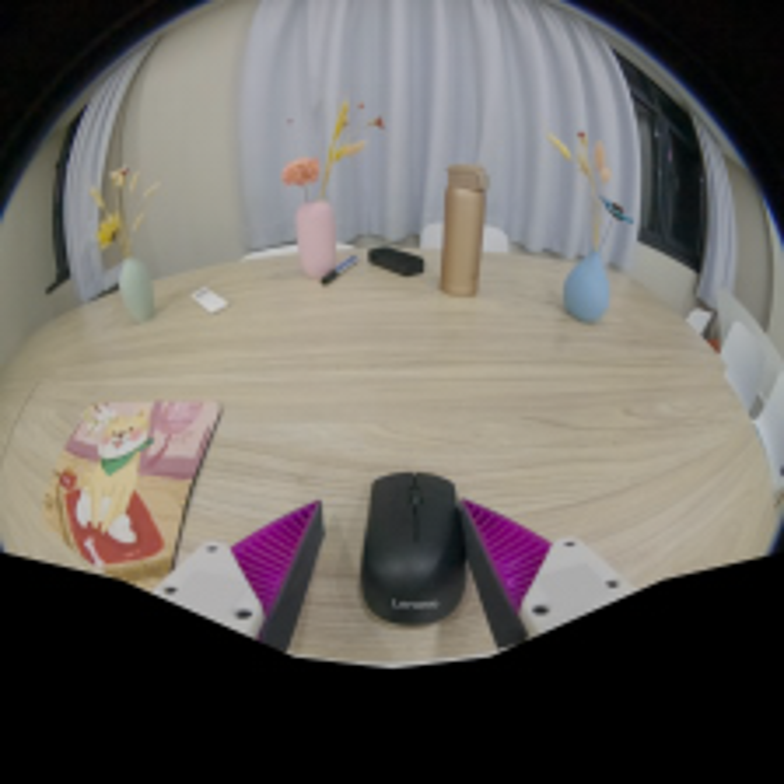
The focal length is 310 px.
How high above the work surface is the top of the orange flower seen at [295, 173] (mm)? 226
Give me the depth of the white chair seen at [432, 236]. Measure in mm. 974
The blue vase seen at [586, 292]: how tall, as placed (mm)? 112
